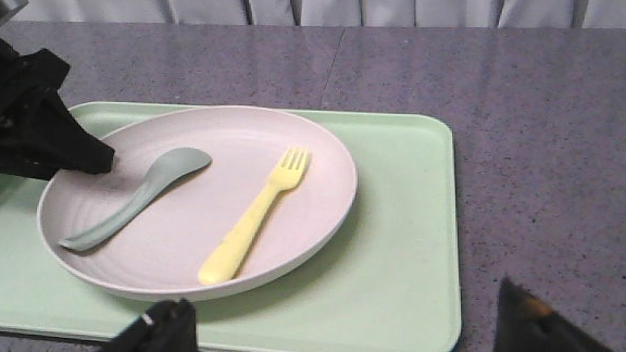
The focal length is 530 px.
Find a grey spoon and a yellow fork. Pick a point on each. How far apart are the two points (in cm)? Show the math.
Grey spoon: at (139, 196), depth ~ 42.5 cm
Yellow fork: at (255, 217), depth ~ 39.4 cm
Difference across the image ~ 9.7 cm
Depth difference = 42.5 - 39.4 = 3.1 cm
Straight-line distance = sqrt(difference across the image**2 + depth difference**2) = sqrt(9.7**2 + 3.1**2) = 10.2 cm
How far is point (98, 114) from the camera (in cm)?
52.7
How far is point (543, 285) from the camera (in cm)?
34.5
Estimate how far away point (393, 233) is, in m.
0.386
